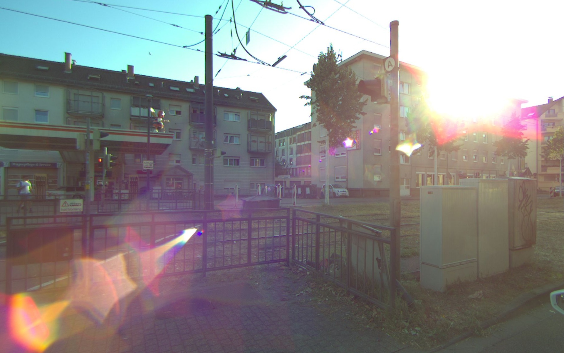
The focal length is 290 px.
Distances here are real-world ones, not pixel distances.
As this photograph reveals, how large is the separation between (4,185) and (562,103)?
94.9 meters

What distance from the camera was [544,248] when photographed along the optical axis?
589cm

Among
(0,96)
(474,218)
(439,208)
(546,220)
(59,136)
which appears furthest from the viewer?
(0,96)

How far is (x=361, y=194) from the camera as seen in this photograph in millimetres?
30615

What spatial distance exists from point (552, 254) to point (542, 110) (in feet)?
268

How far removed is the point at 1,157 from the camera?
28.5 m

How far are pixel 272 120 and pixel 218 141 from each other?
851 cm

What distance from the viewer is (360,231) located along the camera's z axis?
337 inches

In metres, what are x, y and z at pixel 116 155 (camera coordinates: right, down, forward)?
(-18.29, -2.47, 31.53)

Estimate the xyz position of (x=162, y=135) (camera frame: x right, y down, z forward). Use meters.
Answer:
(-9.47, -3.20, 22.39)

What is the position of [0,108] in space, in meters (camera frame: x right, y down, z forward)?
(-28.01, -6.64, 28.53)

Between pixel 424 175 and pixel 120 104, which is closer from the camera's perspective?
pixel 120 104

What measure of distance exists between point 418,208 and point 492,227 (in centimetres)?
140

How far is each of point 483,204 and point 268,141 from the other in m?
37.8

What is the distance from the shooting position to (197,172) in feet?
121

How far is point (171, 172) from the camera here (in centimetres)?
3318

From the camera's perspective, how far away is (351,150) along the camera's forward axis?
1256 inches

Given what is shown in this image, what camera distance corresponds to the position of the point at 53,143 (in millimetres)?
24901

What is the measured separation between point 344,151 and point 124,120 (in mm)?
25526

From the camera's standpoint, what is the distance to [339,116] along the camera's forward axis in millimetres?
14655

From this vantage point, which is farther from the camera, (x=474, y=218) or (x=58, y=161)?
(x=58, y=161)

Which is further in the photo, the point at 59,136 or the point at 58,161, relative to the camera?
the point at 58,161

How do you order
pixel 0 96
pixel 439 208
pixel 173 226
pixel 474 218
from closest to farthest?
pixel 439 208 → pixel 474 218 → pixel 173 226 → pixel 0 96
